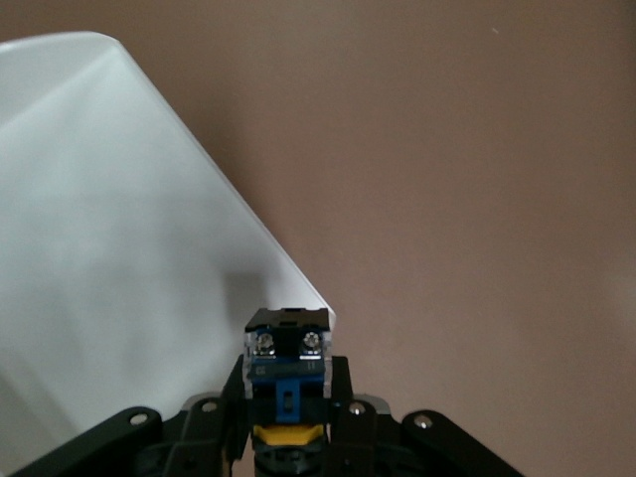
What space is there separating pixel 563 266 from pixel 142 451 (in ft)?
1.508

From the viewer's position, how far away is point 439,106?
0.432 meters

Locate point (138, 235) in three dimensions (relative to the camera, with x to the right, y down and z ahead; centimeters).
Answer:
(-12.8, -0.4, 27.0)

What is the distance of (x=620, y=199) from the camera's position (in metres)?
0.435

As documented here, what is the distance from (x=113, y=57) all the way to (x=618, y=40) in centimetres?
53.4

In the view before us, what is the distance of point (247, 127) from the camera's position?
16.58 inches

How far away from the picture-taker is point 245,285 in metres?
0.273

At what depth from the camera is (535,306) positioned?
426 millimetres

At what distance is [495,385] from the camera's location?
0.421 m

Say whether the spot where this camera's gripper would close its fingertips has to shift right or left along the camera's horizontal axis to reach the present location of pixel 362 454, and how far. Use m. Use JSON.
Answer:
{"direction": "right", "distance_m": 0.021}

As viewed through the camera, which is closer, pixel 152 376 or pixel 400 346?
pixel 152 376

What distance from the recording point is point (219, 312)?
0.271 meters

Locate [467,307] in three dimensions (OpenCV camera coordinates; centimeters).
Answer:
(16.2, 7.5, 42.3)

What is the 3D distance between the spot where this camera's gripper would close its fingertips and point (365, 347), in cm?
26.6

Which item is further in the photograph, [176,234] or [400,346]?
[400,346]

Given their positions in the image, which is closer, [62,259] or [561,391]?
[62,259]

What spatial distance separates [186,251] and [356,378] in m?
0.241

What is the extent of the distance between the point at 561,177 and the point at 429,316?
220mm

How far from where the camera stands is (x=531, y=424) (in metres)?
0.420

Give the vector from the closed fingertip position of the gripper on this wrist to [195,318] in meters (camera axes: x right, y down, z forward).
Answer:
(-0.077, -0.005, 0.106)

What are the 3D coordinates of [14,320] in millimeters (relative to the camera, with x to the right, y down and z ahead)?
(-211, 55, 263)

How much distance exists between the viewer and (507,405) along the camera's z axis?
16.55 inches

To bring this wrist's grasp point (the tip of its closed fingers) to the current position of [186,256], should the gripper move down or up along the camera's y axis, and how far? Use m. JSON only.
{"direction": "up", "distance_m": 0.048}

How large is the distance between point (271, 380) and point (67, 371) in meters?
0.209

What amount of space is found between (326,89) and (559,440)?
1.532 ft
